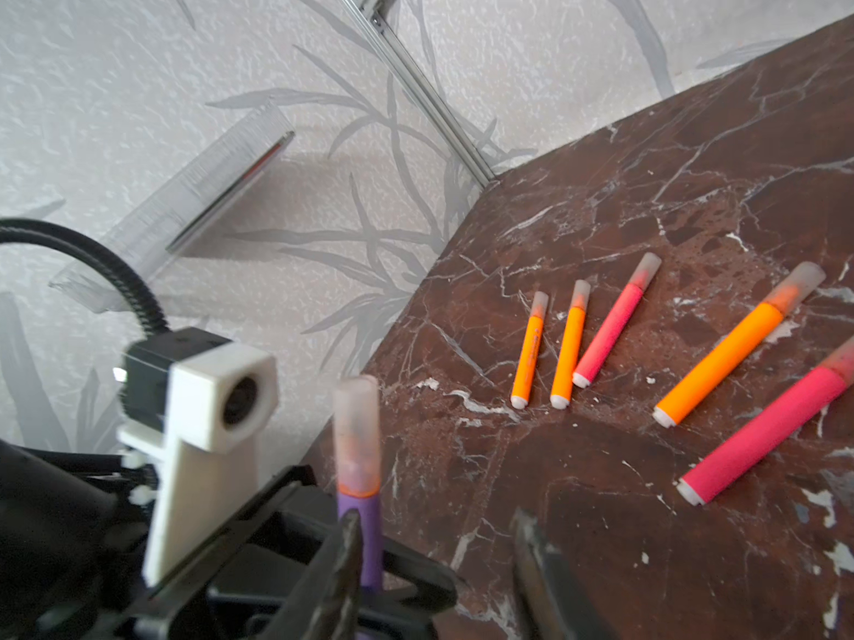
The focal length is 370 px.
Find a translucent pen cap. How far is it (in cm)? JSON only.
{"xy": [357, 432], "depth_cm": 12.5}
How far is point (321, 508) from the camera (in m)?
0.166
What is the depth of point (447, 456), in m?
0.379
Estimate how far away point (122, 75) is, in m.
0.539
